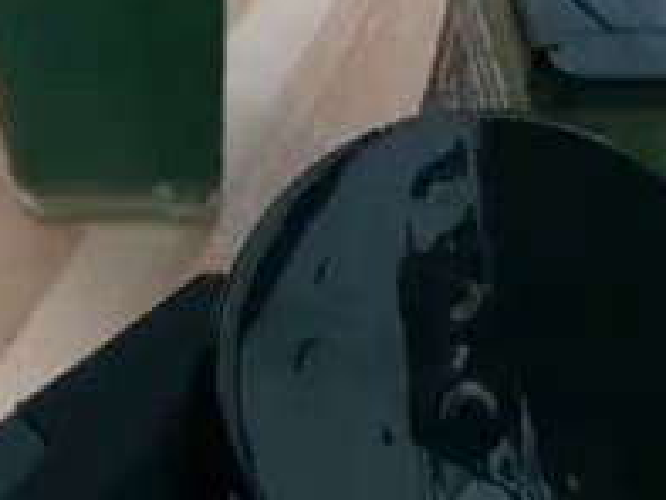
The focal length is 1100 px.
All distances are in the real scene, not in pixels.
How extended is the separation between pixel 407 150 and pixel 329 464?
0.029 m

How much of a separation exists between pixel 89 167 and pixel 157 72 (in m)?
0.032

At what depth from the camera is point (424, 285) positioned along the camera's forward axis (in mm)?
90

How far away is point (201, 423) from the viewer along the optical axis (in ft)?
0.283

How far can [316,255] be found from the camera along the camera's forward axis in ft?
0.300

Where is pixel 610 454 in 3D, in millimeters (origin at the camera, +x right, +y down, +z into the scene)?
(21, 15, 83)

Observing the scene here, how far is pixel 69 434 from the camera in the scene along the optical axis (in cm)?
7.4

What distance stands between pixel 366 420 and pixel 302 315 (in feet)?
0.033

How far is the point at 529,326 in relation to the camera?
88mm

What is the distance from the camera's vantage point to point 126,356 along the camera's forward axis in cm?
8.7

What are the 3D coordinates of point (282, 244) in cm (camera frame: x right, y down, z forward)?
(-0.4, -0.1, 9.2)

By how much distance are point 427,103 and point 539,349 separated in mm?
158

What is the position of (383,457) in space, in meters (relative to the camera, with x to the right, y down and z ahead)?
(0.004, 0.015, 0.083)

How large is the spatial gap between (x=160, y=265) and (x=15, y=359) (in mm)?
34

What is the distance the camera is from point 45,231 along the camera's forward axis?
9.01 inches

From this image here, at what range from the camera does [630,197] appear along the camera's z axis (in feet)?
0.306

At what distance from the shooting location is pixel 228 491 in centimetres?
9.6

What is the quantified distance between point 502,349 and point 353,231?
0.052ft
